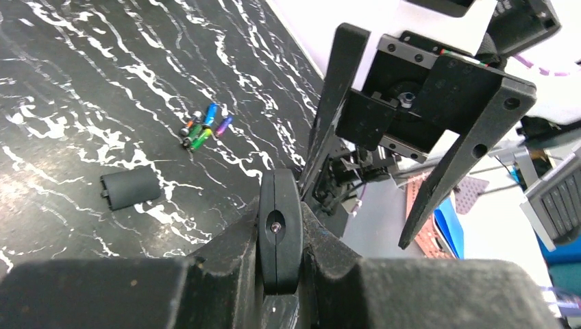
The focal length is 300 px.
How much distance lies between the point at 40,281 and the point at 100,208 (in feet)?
1.030

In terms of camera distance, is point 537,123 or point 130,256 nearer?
point 130,256

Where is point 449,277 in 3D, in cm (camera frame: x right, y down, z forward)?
(1.8, 1.2, 3.3)

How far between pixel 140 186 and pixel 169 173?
0.139 ft

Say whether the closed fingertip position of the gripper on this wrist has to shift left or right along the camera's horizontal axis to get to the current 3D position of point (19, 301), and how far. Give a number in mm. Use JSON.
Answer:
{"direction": "left", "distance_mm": 26}

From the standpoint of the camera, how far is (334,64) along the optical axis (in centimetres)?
21.1

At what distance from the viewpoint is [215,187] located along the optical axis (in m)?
0.412

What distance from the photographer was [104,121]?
0.328 meters

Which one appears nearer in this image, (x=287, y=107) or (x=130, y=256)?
(x=130, y=256)

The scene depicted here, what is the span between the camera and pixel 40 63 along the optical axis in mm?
298

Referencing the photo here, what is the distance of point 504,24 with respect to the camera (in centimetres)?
22.1

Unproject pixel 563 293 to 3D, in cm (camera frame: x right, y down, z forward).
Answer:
(179.4, 80.9, 189.1)

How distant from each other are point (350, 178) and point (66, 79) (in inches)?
19.33

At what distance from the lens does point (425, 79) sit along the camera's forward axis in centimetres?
21.8

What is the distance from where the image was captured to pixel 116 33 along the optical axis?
1.211 ft

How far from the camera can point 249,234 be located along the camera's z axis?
9.6 cm

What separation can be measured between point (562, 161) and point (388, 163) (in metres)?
0.442

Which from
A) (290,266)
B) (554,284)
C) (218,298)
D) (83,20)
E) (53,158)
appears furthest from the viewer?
(554,284)

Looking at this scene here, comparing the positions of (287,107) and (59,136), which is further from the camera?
(287,107)

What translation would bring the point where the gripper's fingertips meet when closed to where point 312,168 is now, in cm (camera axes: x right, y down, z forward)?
(2.2, -1.7, 7.2)

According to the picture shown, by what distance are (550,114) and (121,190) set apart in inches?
21.53

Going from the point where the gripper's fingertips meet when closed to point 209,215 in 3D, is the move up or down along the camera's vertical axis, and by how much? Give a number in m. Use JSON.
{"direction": "down", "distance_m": 0.046}

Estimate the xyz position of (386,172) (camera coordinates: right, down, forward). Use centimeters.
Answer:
(18.8, 0.9, 55.3)

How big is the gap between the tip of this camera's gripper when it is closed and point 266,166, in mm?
354

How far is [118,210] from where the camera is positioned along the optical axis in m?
0.313

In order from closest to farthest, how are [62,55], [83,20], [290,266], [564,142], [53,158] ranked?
[290,266]
[53,158]
[62,55]
[83,20]
[564,142]

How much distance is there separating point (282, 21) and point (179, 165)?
46.8cm
